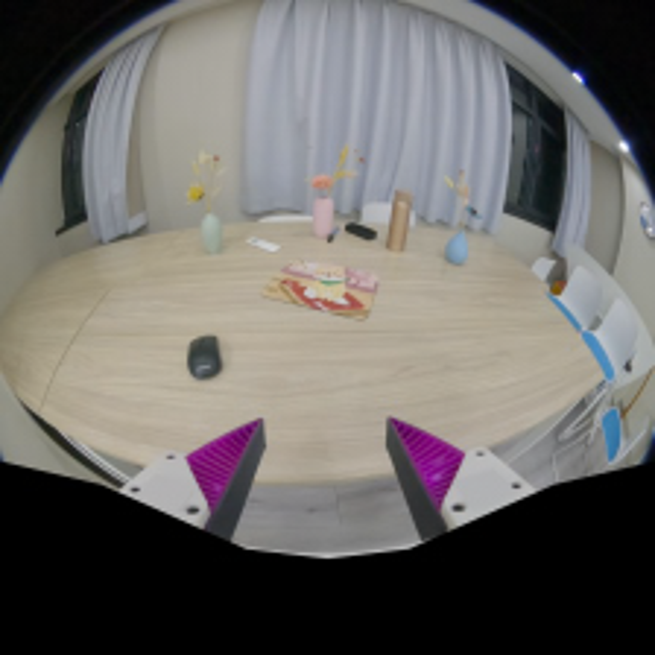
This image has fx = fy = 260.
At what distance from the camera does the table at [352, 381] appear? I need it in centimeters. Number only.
41.6
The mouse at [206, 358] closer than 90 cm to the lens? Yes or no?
Yes.
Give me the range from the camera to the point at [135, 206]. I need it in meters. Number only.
1.048
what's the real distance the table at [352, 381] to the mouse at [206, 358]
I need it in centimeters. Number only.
24.6
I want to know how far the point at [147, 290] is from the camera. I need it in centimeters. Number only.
58.3
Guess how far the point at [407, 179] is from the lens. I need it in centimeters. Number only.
129.8
